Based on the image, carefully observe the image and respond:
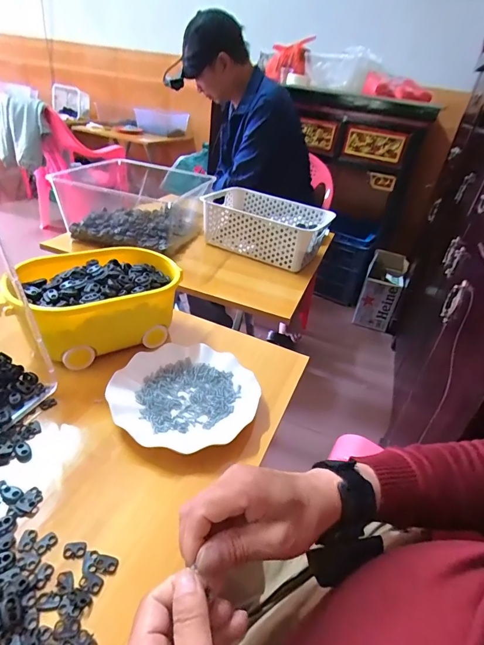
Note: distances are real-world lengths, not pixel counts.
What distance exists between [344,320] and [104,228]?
1.173 meters

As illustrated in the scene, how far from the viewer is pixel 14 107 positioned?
5.384 ft

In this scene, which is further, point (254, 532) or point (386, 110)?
point (386, 110)

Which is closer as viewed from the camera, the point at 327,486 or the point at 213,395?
the point at 327,486

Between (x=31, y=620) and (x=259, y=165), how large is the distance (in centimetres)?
128.6

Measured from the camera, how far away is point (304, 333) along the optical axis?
1.521 metres

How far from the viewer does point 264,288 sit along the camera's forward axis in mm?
799

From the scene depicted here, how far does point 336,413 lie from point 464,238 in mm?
656

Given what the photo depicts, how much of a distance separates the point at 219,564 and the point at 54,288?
1.327 ft

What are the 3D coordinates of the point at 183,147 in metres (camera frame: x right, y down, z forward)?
(-0.377, -1.123, 2.323)

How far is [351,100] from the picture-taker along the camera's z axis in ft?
4.740

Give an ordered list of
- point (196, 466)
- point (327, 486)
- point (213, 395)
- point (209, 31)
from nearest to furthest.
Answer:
point (327, 486) → point (196, 466) → point (213, 395) → point (209, 31)

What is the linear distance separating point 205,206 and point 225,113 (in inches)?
23.10

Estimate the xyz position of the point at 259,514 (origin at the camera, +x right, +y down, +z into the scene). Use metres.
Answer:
(0.013, 0.142, 0.269)

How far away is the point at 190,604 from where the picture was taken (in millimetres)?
232

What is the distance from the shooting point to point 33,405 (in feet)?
1.440

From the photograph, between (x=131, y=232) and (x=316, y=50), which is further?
(x=316, y=50)

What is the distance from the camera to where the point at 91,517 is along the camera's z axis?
1.141 ft

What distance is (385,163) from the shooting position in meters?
1.577

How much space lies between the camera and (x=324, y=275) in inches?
70.02

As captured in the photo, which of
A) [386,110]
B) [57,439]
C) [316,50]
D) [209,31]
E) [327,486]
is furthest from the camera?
[316,50]

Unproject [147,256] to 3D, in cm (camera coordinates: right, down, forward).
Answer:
(-15.7, -11.1, 60.6)

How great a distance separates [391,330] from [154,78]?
7.116 ft
